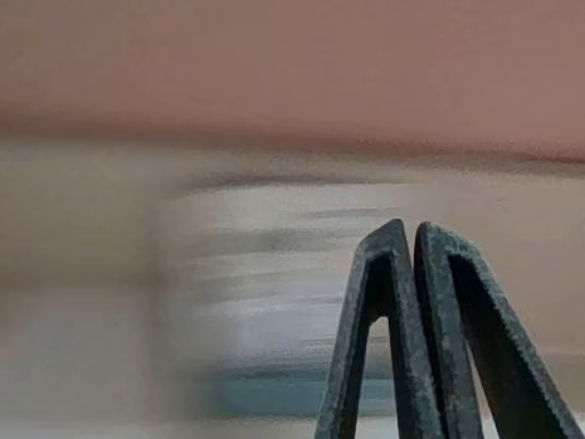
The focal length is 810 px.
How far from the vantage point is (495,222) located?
0.376 m

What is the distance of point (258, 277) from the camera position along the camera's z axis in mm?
404

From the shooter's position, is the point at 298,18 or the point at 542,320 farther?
the point at 542,320

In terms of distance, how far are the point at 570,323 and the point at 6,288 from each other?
0.959 feet

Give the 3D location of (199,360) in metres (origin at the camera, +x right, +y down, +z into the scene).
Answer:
(-0.042, 0.066, 0.378)

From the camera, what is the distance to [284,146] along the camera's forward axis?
0.369m

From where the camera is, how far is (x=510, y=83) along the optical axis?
1.113 ft

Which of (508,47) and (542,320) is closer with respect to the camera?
(508,47)

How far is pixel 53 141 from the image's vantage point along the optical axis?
0.386m

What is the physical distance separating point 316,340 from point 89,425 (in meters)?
0.110

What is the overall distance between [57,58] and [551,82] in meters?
0.208

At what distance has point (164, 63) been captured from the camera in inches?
13.92

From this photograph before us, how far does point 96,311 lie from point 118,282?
0.059ft

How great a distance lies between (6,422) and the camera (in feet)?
1.168

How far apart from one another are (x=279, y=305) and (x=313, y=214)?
4.9cm

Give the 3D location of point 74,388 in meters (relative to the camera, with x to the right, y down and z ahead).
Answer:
(-0.097, 0.076, 0.370)

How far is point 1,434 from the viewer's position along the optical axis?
35.4 centimetres

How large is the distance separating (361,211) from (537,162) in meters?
0.083

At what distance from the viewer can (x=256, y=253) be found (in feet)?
1.322

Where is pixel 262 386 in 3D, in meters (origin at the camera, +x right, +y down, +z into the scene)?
(-0.013, 0.077, 0.369)
